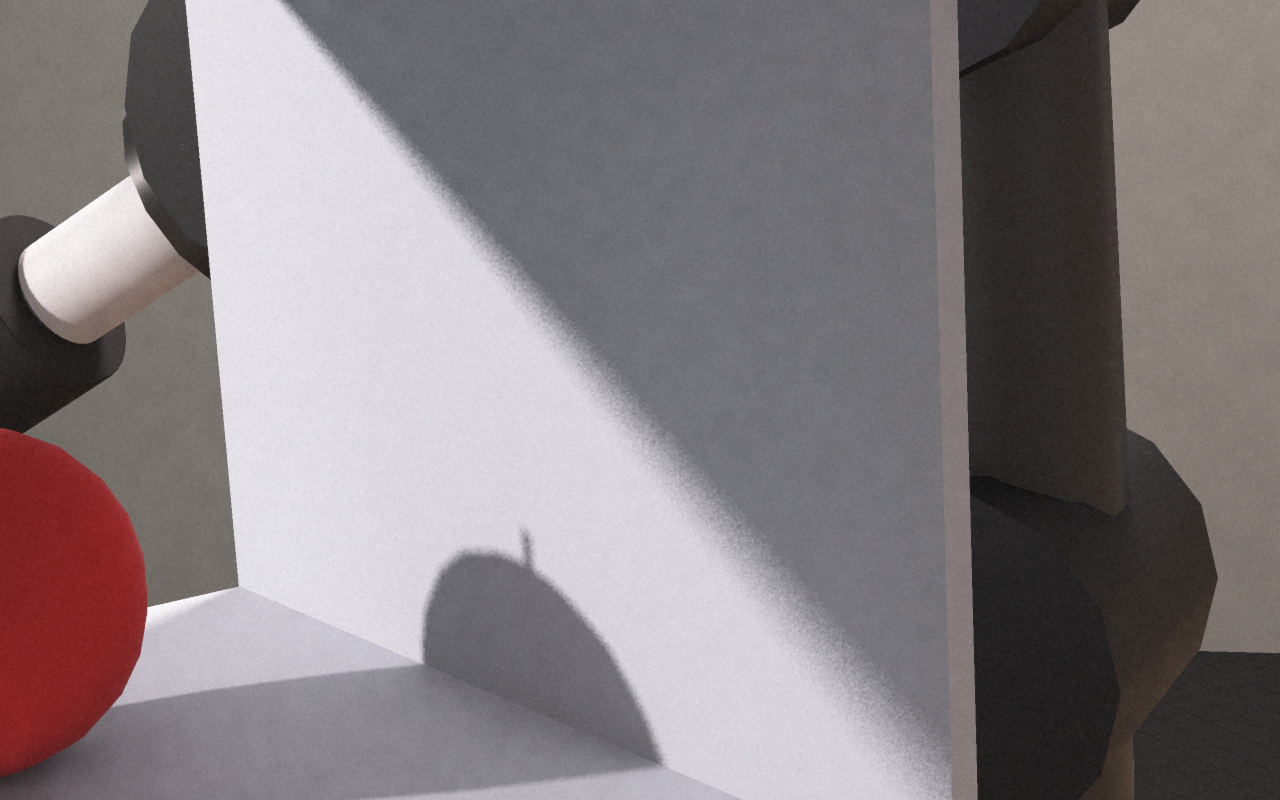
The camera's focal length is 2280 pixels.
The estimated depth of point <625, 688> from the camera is 47 cm.
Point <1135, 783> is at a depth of 309 cm.
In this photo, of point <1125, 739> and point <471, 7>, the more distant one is point <1125, 739>.
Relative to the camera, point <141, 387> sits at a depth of 401 cm.
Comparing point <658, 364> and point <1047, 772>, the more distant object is point <1047, 772>.
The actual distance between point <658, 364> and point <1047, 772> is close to 23 cm.
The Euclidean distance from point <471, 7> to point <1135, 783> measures 278 cm.
